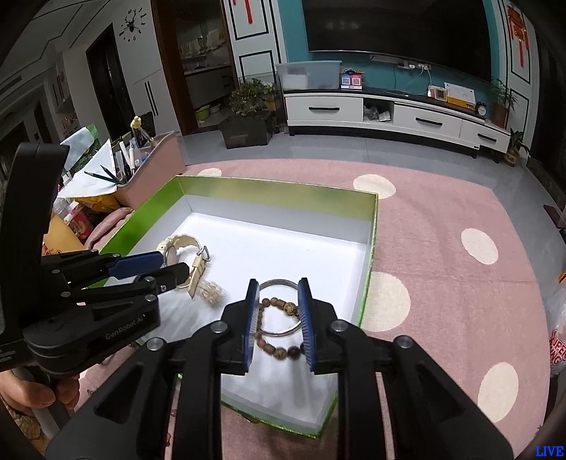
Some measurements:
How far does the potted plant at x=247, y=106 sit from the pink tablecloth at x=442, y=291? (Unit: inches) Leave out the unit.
75.0

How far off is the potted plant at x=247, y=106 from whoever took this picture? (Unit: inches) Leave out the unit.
65.0

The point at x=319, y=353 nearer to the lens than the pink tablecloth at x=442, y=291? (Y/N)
Y

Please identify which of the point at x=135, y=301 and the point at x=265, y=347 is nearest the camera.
point at x=135, y=301

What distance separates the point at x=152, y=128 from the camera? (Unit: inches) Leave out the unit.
16.6

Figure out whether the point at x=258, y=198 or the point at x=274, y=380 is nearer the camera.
point at x=274, y=380

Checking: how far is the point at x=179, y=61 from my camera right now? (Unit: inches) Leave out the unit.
71.5

